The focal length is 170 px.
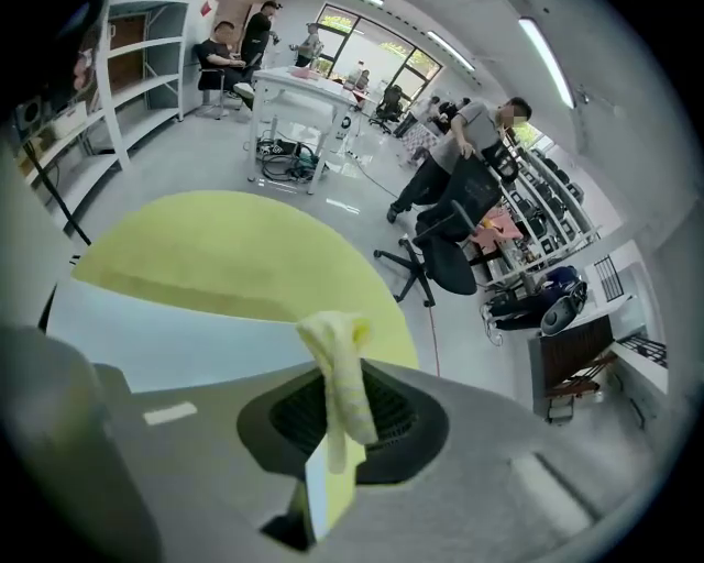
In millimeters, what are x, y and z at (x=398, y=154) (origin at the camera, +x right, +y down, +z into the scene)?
(1040, -2473, 2835)

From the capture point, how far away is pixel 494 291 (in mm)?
2249

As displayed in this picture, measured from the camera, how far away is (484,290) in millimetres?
2115

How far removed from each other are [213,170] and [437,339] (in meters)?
2.376

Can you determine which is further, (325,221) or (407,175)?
(407,175)

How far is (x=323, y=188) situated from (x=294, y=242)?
142.5 cm

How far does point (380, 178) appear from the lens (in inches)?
78.54

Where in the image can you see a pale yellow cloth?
(342,368)

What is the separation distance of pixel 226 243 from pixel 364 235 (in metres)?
1.289

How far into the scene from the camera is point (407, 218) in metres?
1.851

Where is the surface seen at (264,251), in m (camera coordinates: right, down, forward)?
(-0.115, -0.036, 0.216)

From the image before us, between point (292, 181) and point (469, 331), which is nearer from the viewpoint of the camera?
point (292, 181)

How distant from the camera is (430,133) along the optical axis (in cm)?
196.2

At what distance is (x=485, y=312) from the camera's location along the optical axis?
1.856 meters

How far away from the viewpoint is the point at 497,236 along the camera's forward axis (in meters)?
1.808

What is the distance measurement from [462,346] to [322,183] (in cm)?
214.5

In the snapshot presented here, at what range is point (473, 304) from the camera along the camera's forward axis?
5.954 ft

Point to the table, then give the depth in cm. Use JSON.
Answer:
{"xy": [219, 258], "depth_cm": 18.6}
